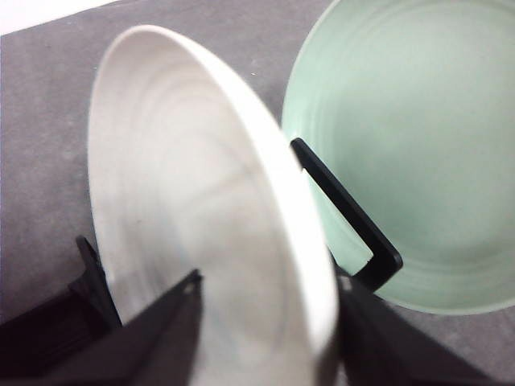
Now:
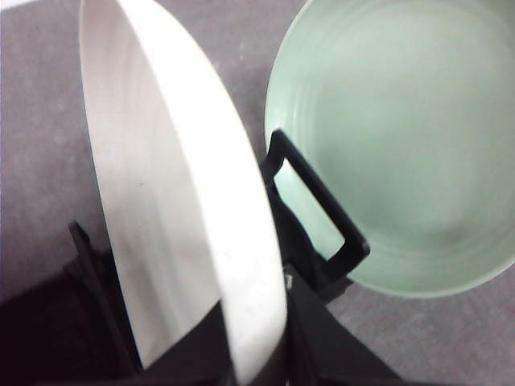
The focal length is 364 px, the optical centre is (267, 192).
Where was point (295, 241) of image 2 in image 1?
hidden
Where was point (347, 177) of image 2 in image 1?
[370, 187]
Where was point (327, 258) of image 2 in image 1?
[352, 273]
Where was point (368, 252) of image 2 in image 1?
[400, 265]
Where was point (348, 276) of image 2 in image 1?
[378, 291]
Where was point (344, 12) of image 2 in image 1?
[364, 15]
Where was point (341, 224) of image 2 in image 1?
[369, 237]
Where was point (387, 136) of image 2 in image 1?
[413, 140]
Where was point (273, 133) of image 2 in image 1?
[292, 141]
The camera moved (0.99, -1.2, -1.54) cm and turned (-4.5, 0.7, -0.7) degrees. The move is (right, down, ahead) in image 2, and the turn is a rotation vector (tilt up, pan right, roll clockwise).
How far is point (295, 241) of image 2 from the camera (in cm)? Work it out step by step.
Match in image 1: hidden, so can't triangulate
Depth ≈ 27.8 cm
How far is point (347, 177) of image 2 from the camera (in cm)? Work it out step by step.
Match in image 1: (370, 187)
Lens distortion: small
Corrected for the turn = (370, 187) rotated by (4.5, -0.7, 0.7) degrees = (366, 160)
Disparity in x = 366 - 347 = 19 px
Pixels from centre = 366 - 267 = 99 px
Depth = (focal length × move right - pixels from centre × move ahead) / disparity = (364 × 0.99 - 99 × (-1.54)) / 19 = (360.36 - (-152.46)) / 19 = 512.82 / 19 = 27.0 cm
